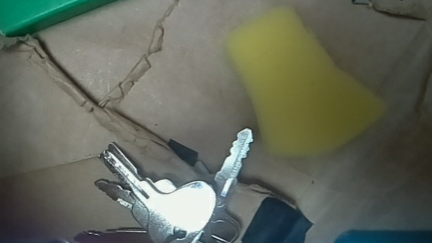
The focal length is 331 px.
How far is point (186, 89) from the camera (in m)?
0.139
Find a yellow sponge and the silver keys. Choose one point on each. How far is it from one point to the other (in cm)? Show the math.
Yellow sponge: at (299, 86), depth ≈ 11.2 cm
Silver keys: at (175, 201), depth ≈ 13.4 cm
Offset across the image ≈ 6.1 cm
Depth offset = 13.4 − 11.2 = 2.2 cm
Distance = √(offset across the image² + depth offset²) = √(6.1² + 2.2²) = 6.5 cm
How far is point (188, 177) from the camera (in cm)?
13.7
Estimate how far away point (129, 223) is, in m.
0.147
